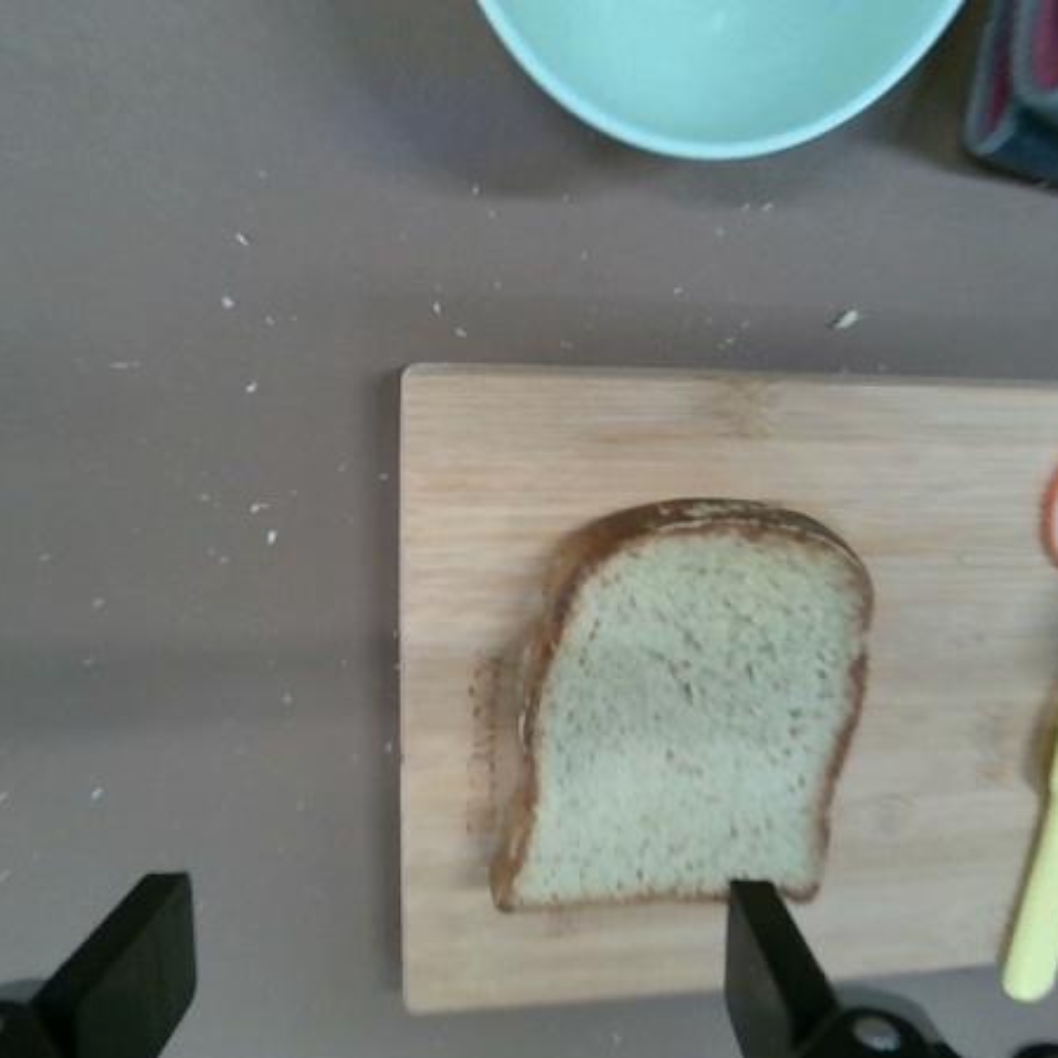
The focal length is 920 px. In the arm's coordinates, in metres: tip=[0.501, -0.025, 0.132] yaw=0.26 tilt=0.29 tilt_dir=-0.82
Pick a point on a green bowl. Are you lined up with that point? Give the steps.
Green bowl: at (724, 62)
Going straight down, the gripper lands at: (432, 622)
Offset right in the picture ≈ 0.075 m
Offset up in the picture ≈ 0.149 m
Picture right, in the arm's axes = (cos(yaw), sin(yaw)) = (cos(0.26), sin(0.26)) = (0.966, 0.257)
Picture up, in the arm's axes = (-sin(yaw), cos(yaw)) = (-0.257, 0.966)
Move = offset right × picture right + offset up × picture up = 0.075 × (0.966, 0.257) + 0.149 × (-0.257, 0.966) = (0.034, 0.163) m
New position = tip + move = (0.501, -0.025) + (0.034, 0.163) = (0.535, 0.138) m
Length of the move = √(0.034² + 0.163²) = 0.167 m
Lined up (within 0.02 m)? 0.167 ≥ 0.02, so no
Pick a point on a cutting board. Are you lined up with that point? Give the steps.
Cutting board: at (948, 474)
Going straight down, the gripper lands at: (432, 622)
Offset right in the picture ≈ 0.160 m
Offset up in the picture ≈ 0.039 m
Picture right, in the arm's axes = (cos(yaw), sin(yaw)) = (cos(0.26), sin(0.26)) = (0.966, 0.257)
Picture up, in the arm's axes = (-sin(yaw), cos(yaw)) = (-0.257, 0.966)
Move = offset right × picture right + offset up × picture up = 0.160 × (0.966, 0.257) + 0.039 × (-0.257, 0.966) = (0.145, 0.079) m
New position = tip + move = (0.501, -0.025) + (0.145, 0.079) = (0.646, 0.054) m
Length of the move = √(0.145² + 0.079²) = 0.165 m
Lined up (within 0.02 m)? 0.165 ≥ 0.02, so no
